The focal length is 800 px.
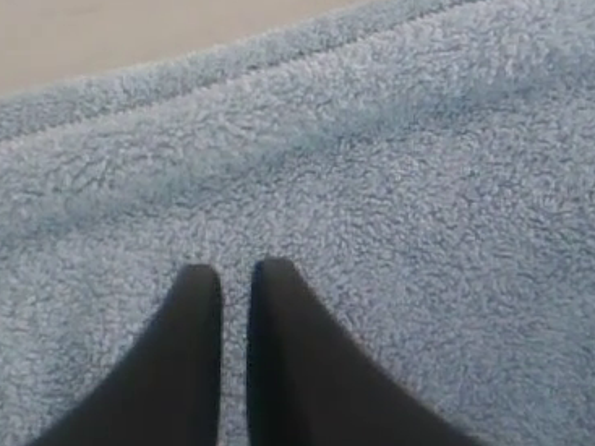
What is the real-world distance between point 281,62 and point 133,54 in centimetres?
4.6

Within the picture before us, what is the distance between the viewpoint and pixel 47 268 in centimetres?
21.8

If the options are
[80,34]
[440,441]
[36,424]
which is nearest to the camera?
[440,441]

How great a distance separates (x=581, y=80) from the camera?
24.8cm

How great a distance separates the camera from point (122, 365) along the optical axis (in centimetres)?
8.6

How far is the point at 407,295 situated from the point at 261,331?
13.2 cm

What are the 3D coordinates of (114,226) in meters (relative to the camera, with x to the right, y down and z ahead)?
(-0.052, 0.001, 0.224)

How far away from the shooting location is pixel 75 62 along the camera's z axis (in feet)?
0.784

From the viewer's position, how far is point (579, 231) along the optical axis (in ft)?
0.772

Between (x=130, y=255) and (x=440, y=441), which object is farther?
(x=130, y=255)

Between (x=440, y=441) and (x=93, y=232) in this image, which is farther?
(x=93, y=232)

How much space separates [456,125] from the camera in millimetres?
241

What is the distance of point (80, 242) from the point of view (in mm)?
221

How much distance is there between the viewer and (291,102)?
0.780 ft

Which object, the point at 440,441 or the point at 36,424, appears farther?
the point at 36,424

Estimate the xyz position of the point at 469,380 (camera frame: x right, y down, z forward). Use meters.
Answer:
(0.045, 0.041, 0.222)

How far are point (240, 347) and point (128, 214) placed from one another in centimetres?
4.9

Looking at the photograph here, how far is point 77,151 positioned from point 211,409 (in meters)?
0.160

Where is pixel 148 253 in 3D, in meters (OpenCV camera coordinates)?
(-0.042, 0.009, 0.222)

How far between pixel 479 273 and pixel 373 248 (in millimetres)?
30

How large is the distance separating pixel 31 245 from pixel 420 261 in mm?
109

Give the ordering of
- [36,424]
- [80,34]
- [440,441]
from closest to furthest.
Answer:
[440,441], [36,424], [80,34]

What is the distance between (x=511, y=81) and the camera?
24.6 cm
